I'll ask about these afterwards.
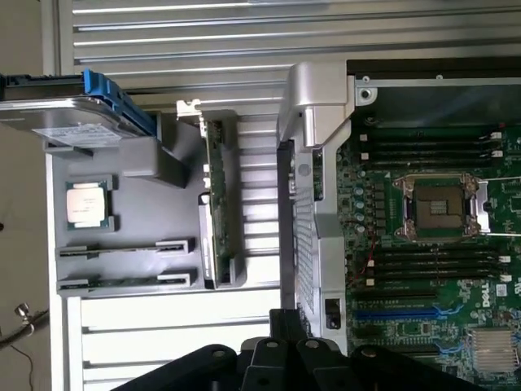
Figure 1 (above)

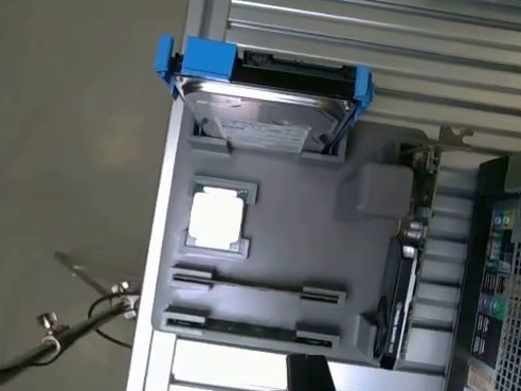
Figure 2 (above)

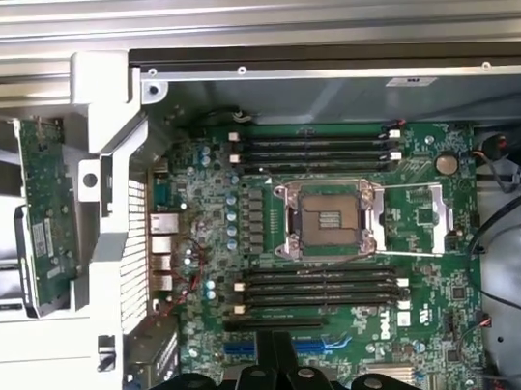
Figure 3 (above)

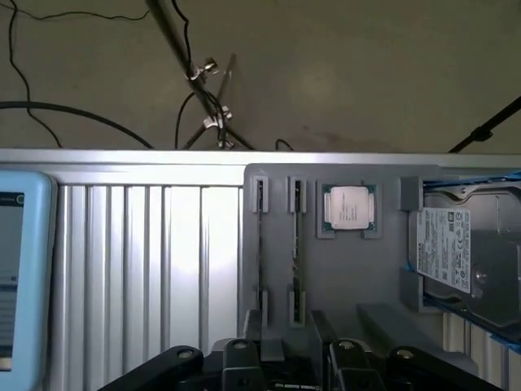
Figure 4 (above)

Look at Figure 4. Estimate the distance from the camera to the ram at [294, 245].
31.8 cm
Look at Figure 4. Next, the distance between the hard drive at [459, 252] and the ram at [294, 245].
14.0 cm
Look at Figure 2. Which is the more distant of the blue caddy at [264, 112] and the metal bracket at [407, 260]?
the metal bracket
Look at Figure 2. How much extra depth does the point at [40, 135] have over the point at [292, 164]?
89.9 cm
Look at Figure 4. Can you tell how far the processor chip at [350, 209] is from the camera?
31.5 cm
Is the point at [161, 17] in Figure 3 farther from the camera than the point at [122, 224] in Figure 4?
yes
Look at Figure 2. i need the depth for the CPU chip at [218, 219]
34.9 cm
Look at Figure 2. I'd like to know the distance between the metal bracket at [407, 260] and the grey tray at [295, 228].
10.7 cm
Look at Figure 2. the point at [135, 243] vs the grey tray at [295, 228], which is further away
the point at [135, 243]
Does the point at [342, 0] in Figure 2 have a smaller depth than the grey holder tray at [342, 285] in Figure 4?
no
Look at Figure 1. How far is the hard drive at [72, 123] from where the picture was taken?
26.5 cm
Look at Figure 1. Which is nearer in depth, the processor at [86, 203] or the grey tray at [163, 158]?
the grey tray
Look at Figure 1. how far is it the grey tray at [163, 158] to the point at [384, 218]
24.4 cm
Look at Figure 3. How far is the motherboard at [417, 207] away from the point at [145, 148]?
25.7 cm
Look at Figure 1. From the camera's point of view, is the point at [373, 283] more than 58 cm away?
no
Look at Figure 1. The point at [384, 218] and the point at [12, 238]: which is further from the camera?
the point at [12, 238]
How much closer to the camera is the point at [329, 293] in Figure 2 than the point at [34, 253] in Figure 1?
88.6 cm
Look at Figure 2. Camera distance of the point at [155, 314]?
35.8 cm
